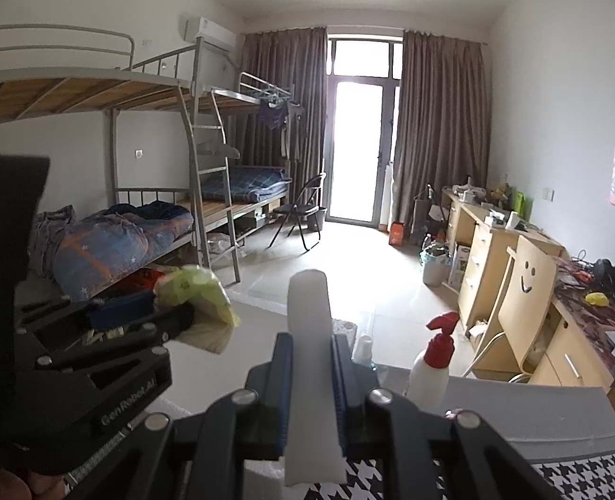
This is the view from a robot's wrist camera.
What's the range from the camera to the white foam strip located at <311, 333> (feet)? 0.4 ft
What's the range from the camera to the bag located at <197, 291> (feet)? 0.5 ft
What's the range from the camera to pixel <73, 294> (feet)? 3.1 ft
